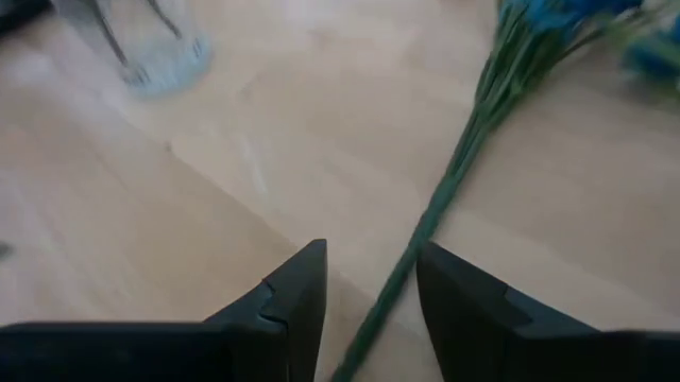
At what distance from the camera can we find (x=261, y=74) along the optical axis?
21.0 centimetres

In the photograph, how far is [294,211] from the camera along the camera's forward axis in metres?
0.147

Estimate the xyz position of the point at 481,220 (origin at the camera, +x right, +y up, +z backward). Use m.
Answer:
(0.051, -0.010, -0.125)

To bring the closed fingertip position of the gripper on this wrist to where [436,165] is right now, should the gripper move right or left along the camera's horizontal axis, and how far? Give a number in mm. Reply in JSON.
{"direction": "right", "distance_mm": 29}

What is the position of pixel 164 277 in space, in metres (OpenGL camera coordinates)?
(-0.074, -0.035, -0.143)

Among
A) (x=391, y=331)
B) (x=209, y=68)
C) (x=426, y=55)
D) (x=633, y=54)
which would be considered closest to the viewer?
(x=391, y=331)

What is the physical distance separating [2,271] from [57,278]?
0.037 m

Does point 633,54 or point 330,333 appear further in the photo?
point 633,54

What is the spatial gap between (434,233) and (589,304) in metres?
0.051

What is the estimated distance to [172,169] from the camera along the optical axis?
18.0cm

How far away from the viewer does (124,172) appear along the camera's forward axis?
187mm

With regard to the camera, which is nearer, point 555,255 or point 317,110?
point 555,255

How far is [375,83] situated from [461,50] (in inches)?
1.93

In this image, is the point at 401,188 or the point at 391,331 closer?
the point at 391,331

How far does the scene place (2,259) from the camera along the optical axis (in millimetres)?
170

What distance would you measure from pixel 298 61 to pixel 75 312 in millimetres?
170

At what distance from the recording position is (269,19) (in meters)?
0.249

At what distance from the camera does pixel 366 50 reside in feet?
0.657

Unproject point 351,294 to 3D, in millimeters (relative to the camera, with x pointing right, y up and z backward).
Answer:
(3, -36, -121)

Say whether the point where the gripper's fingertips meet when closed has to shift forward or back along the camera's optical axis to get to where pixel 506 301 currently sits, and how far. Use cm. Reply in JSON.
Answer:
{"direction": "back", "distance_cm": 4.2}

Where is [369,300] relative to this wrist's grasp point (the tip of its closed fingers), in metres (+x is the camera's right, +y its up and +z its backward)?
(-0.001, -0.019, -0.009)

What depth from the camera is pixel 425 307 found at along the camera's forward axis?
0.314 feet

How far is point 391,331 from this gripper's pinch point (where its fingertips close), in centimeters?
2.7

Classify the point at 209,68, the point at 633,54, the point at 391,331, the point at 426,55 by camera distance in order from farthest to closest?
1. the point at 209,68
2. the point at 426,55
3. the point at 633,54
4. the point at 391,331

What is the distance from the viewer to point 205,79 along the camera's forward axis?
22.1 cm
